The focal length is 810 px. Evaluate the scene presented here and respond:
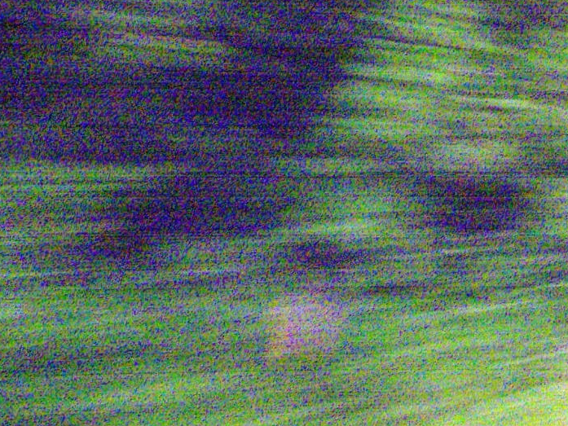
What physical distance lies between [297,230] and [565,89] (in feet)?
10.8

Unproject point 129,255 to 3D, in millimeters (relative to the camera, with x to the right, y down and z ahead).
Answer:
(-836, 222, 4863)

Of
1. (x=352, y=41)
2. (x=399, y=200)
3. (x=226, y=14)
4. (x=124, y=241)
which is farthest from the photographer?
(x=124, y=241)

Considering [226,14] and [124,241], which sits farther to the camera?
[124,241]

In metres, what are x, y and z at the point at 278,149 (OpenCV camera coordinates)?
(-0.02, -0.40, 5.37)

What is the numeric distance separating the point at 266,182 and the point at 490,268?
1.42 metres

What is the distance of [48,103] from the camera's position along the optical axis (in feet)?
15.2

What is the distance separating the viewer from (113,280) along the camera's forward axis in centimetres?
412

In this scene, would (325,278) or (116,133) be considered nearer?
(325,278)

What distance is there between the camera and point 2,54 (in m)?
5.53

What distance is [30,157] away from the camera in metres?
4.60

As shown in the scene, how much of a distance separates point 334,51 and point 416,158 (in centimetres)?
116

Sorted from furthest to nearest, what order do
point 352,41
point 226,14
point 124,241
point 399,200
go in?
point 124,241 > point 226,14 > point 352,41 > point 399,200

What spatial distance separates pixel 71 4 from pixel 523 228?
2729 mm

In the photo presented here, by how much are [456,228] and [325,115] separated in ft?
3.70

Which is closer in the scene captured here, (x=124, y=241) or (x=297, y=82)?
(x=297, y=82)

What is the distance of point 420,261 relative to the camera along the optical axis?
509 centimetres

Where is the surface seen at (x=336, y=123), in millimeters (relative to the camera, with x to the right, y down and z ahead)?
(330, -539, 5086)

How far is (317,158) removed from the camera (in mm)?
5499

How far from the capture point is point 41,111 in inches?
182

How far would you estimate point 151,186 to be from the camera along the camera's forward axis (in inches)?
212

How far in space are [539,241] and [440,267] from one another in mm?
961

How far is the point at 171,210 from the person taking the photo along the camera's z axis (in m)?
5.49
